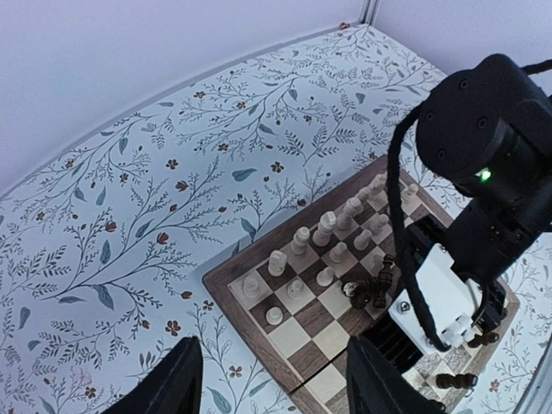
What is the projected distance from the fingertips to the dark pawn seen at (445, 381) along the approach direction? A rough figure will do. 0.06 meters
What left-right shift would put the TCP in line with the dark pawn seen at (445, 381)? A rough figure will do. right: 0.17 meters
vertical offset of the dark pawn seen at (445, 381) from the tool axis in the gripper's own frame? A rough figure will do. down: 0.17 meters
